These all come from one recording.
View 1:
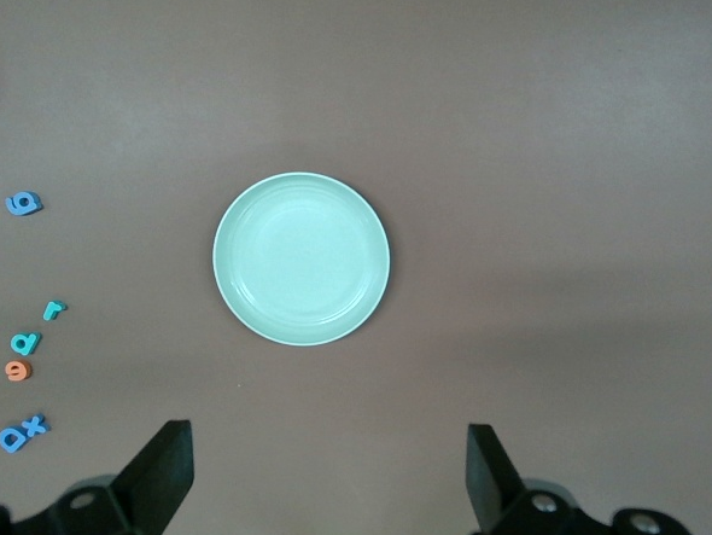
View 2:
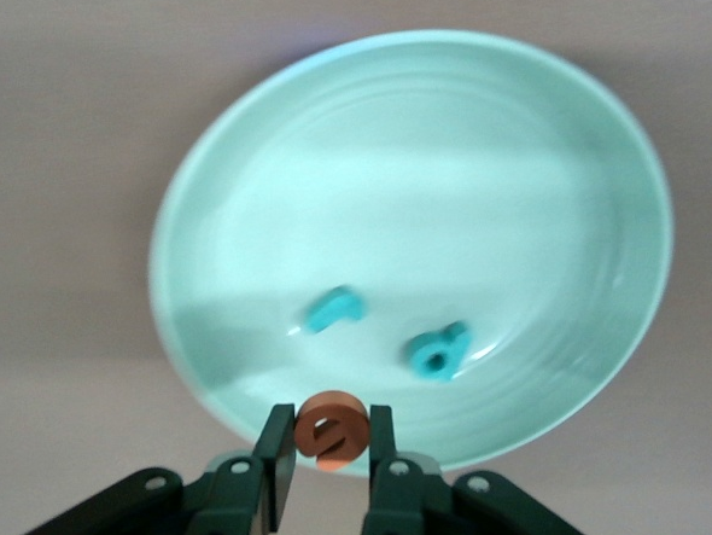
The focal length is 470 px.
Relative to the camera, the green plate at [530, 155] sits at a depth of 17.8 cm.
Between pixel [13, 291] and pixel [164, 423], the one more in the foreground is pixel [13, 291].
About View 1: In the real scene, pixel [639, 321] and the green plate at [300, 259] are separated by 41.8 cm, point to point.
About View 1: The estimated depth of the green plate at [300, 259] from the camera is 54.7 cm.
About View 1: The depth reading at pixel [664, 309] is 55.6 cm.
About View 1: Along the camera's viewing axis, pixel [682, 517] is 60.5 cm out.
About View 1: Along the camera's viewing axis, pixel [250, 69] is 51.4 cm out.
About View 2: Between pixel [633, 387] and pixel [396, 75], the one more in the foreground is pixel [396, 75].
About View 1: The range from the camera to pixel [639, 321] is 56.0 cm.
